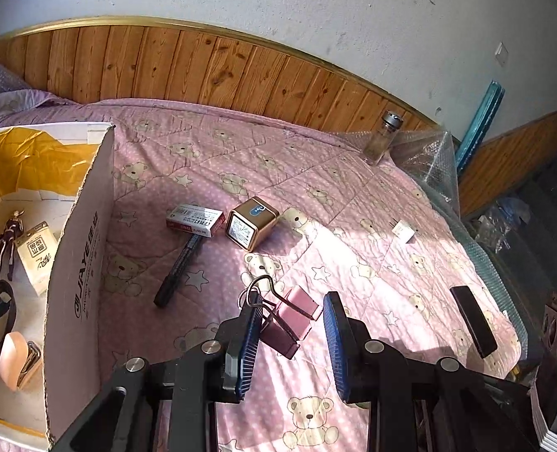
Depth reading at point <194, 223>?
[A] 31 centimetres [B] 20 centimetres
A
Give me the range from the camera to point <290, 27>.
[A] 13 centimetres [B] 21 centimetres [C] 32 centimetres [D] 50 centimetres
D
Let me know the depth of point <150, 331>.
[A] 40 centimetres [B] 22 centimetres
B
Distance of point <399, 161> from the lens?
[A] 56 centimetres [B] 214 centimetres [C] 137 centimetres [D] 88 centimetres
D
Point <140, 257> is how far from the camera?
[A] 15 centimetres [B] 4 centimetres [C] 8 centimetres [D] 27 centimetres
D
Looking at this photo, is point <399, 280> farther from the camera than point <471, 175>?
[A] No [B] Yes
A
